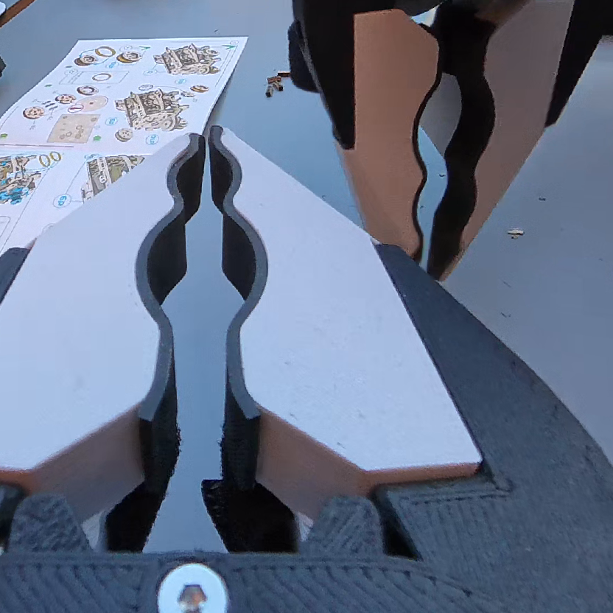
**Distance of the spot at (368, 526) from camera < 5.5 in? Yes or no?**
Yes

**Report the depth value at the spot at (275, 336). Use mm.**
82 mm

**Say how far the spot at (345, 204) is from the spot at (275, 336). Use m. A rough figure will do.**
0.22 m

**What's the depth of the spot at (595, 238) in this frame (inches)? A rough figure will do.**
11 in

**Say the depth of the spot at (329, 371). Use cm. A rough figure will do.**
8 cm

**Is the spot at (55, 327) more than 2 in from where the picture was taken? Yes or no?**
Yes

